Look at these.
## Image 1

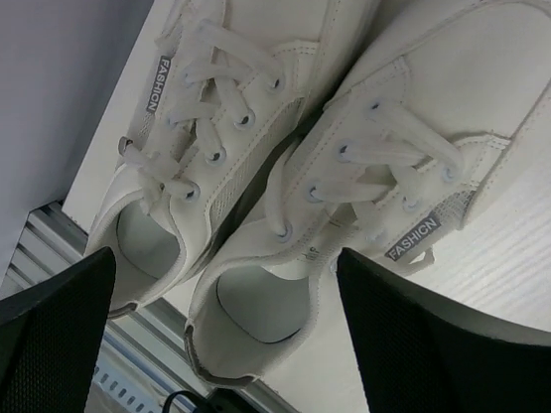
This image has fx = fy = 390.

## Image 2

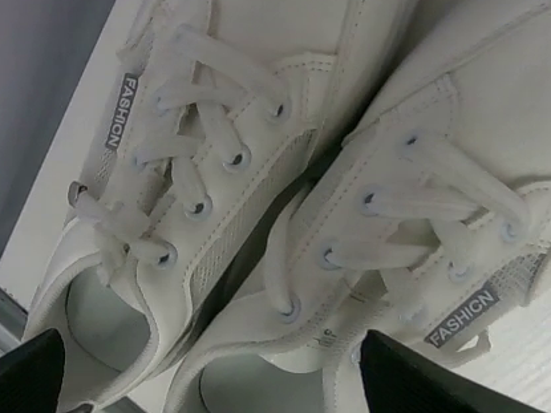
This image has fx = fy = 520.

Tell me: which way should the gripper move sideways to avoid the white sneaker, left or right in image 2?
left
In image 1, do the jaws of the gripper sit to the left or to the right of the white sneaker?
left
